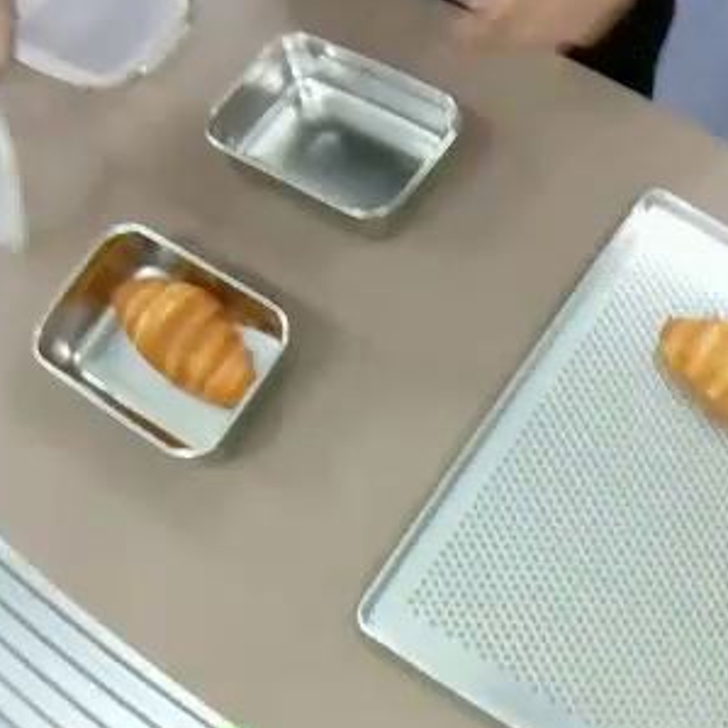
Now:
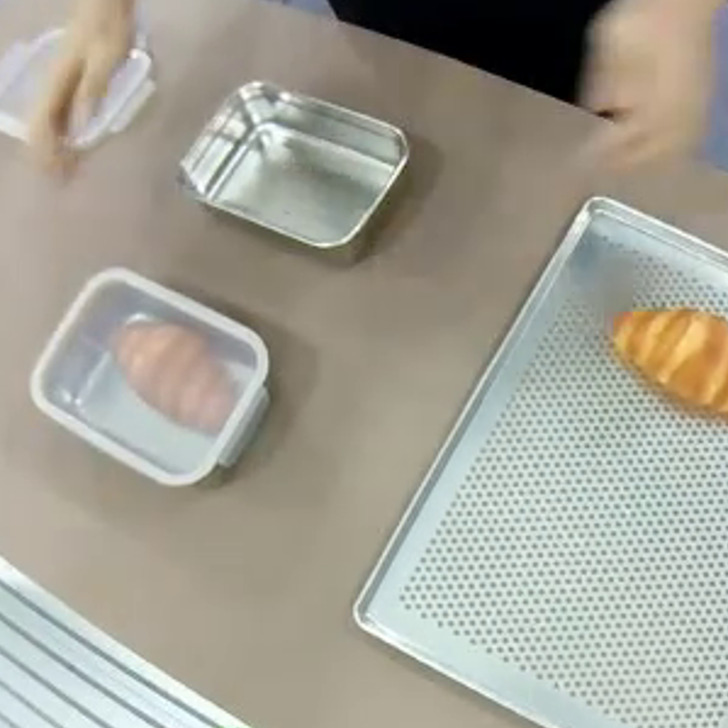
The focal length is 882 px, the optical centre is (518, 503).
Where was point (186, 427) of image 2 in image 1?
[192, 396]
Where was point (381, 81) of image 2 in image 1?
[433, 45]
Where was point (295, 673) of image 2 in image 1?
[289, 673]
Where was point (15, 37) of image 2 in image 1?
out of view
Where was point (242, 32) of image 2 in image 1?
out of view
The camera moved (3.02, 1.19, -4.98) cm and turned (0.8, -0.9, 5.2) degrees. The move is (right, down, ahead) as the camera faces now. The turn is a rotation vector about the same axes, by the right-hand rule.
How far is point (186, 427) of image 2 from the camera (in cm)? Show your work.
Match in image 1: (192, 396)
Lens distortion: too large to triangulate
Depth by eye ≈ 68.9 cm
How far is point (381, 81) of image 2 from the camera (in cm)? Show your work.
Match in image 1: (433, 45)
Lens distortion: too large to triangulate
Depth by eye ≈ 75.8 cm
